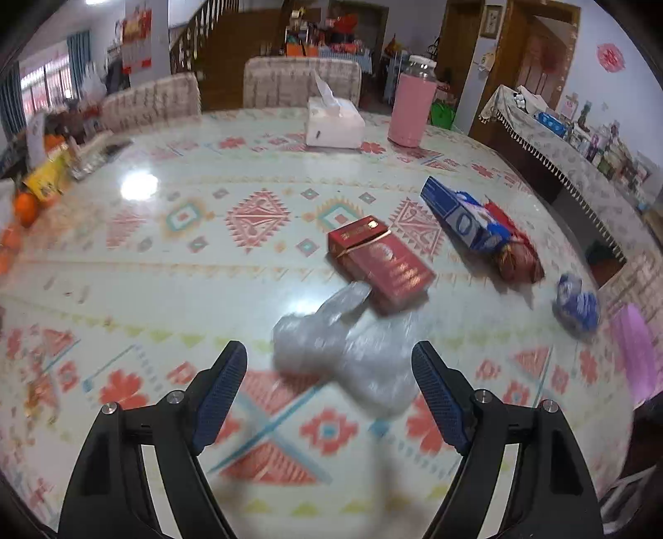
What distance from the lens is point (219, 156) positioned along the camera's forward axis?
35.2 centimetres

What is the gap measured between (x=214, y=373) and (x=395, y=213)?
268mm

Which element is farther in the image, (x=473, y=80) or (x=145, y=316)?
(x=473, y=80)

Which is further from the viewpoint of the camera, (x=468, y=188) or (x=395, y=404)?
(x=468, y=188)

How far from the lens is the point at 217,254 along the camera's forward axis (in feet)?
0.758

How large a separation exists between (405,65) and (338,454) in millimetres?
4143

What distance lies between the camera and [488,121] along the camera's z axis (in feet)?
4.151

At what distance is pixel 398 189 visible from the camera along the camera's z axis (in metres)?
0.329

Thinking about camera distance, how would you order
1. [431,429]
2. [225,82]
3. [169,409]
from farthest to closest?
[225,82], [431,429], [169,409]

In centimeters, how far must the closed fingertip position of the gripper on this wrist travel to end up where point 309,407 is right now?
6.3

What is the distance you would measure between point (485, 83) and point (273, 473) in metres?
3.092

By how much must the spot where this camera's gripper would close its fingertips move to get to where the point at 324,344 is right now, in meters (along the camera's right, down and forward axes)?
(-0.004, 0.009, 0.029)

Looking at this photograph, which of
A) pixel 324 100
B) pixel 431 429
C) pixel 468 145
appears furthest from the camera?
pixel 468 145

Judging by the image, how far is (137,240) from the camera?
232mm

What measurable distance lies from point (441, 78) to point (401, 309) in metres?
4.021

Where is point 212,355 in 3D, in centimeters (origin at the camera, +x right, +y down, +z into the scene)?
(-8.9, 6.0, 17.2)

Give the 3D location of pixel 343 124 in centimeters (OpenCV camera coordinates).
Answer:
(2.1, -24.1, 35.5)

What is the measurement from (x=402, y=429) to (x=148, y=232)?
0.320 meters

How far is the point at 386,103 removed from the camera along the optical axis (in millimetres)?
3181

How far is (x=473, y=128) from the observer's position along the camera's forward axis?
2.019m

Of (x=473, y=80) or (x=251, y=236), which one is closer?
(x=251, y=236)

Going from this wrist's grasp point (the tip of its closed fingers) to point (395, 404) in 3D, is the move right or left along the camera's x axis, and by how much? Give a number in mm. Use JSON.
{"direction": "right", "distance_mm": 47}

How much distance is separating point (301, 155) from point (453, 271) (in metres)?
0.278

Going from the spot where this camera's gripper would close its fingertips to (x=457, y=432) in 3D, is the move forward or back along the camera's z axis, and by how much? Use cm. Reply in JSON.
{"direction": "back", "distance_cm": 6.9}

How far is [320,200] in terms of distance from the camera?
0.294 metres

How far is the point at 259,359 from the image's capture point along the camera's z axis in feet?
0.575

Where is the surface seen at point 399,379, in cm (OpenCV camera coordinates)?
(4.9, 7.2, 16.5)
